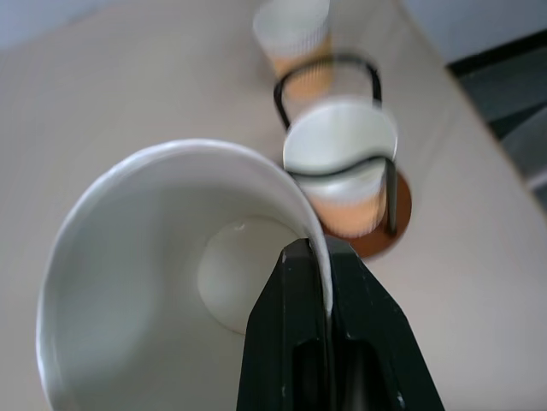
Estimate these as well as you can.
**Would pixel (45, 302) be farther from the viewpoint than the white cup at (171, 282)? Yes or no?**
No

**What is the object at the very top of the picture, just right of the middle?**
It is a cup that is white at the top and orange-tan lower down.

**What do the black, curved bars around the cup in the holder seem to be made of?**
They seem to be made of black-coated metal wire or rod.

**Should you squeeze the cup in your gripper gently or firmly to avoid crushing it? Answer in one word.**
Gently

